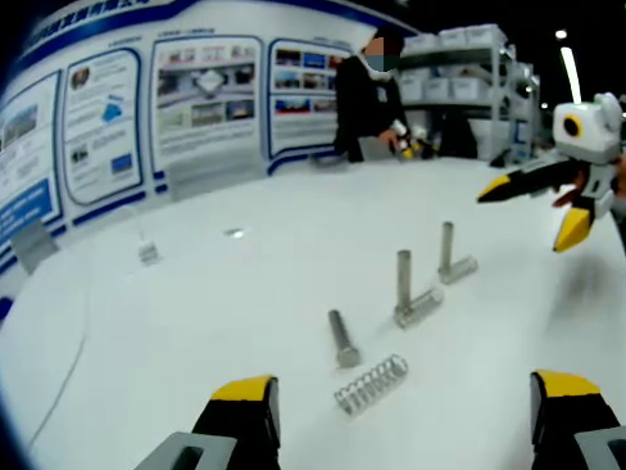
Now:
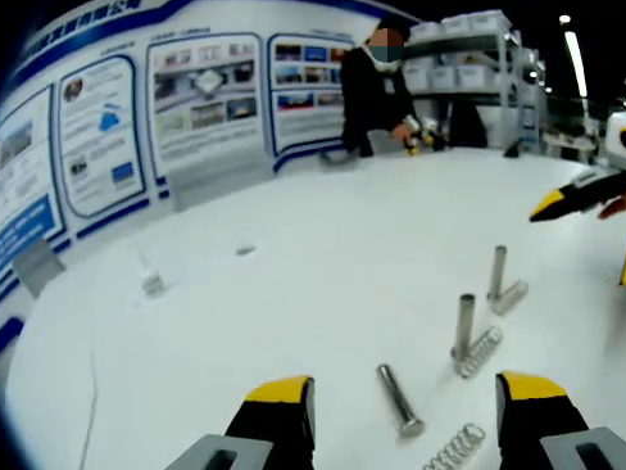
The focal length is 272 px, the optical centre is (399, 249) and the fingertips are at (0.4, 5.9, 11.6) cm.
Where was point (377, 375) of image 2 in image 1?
[328, 318]
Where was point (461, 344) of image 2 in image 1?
[401, 297]
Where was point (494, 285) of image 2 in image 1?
[444, 260]
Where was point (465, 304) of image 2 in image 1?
[402, 260]
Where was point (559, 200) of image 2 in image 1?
[506, 184]
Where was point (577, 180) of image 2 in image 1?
[526, 166]
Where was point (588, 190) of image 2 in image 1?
[535, 175]
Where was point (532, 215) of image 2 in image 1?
[480, 196]
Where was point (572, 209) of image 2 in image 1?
[520, 193]
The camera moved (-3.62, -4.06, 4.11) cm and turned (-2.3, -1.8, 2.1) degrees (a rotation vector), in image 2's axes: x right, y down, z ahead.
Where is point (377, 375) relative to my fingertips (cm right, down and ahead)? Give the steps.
In image 1: (328, 318)
Lens distortion: too large to triangulate
Estimated depth ≈ 19.1 cm
Right of the camera ≈ -1.6 cm
Down from the camera ≈ 9.5 cm
From the fingertips = (right, down, depth) − fingertips = (-1.6, 9.5, 19.1) − (0.4, 5.9, 11.6) = (-2.0, 3.6, 7.5) cm
Is that point where the fingertips would close? no
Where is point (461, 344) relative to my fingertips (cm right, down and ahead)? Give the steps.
In image 1: (401, 297)
Lens distortion: too large to triangulate
Estimated depth ≈ 19.3 cm
Right of the camera ≈ 4.7 cm
Down from the camera ≈ 7.2 cm
From the fingertips = (right, down, depth) − fingertips = (4.7, 7.2, 19.3) − (0.4, 5.9, 11.6) = (4.3, 1.3, 7.7) cm
Is that point where the fingertips would close? no
